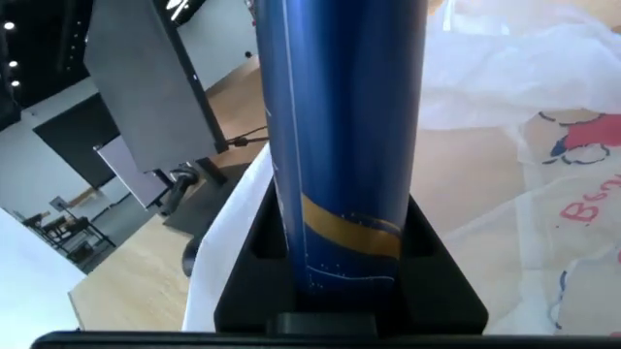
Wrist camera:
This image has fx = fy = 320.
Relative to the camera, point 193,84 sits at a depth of thirty-eight centimetres.
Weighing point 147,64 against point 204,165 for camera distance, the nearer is point 147,64.
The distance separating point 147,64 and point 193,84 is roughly eleven centimetres.
